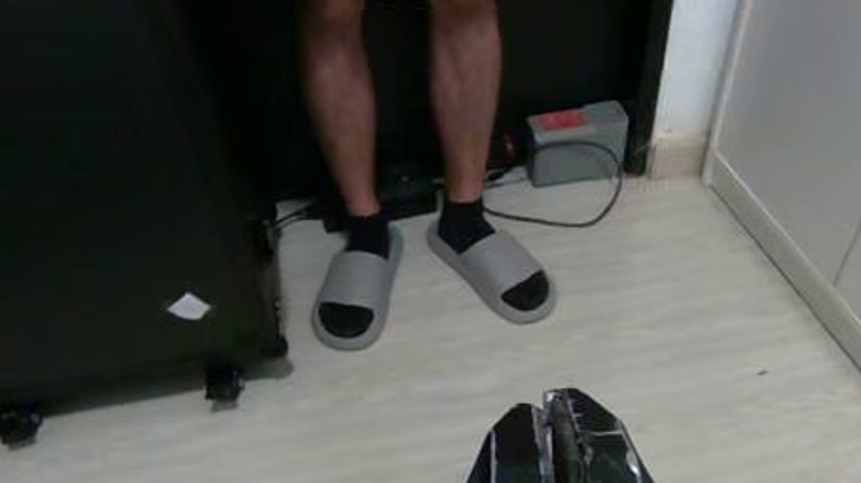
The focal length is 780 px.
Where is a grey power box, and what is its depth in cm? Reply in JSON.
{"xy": [602, 124], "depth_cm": 130.2}
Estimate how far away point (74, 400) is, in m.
1.063
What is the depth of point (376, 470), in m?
0.977
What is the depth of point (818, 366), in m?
1.079
